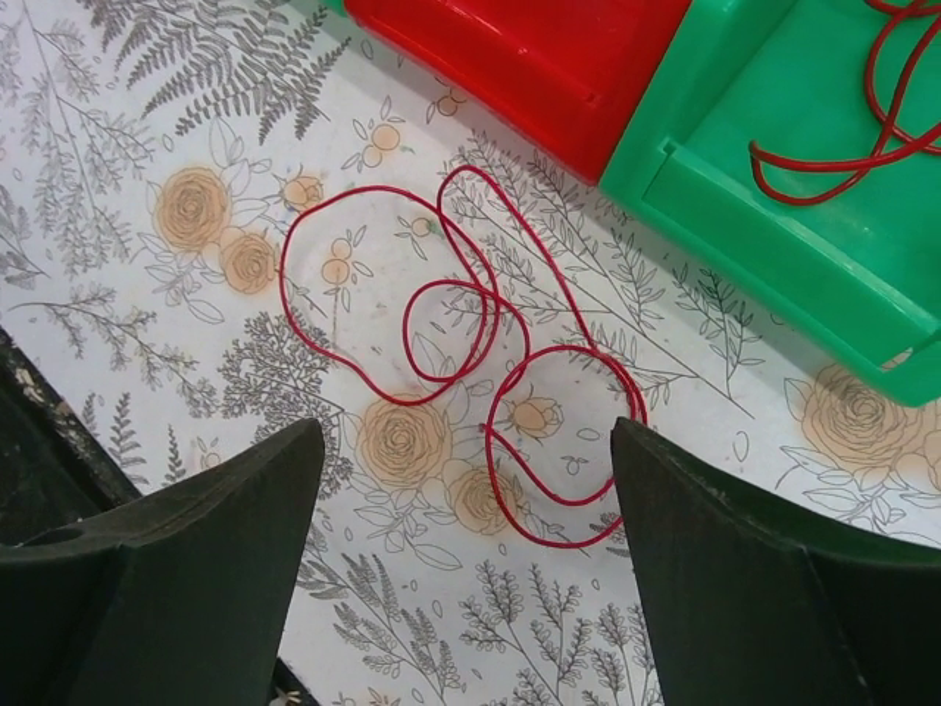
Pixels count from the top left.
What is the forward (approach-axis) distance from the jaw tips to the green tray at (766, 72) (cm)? approx. 13.3 centimetres
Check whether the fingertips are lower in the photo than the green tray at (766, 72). yes
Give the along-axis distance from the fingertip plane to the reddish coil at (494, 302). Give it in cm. approx. 8.6 centimetres
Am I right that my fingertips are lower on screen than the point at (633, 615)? no
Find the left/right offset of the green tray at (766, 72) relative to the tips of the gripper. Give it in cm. right: 10.9 centimetres
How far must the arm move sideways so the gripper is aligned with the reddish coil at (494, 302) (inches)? right: 0.4 inches
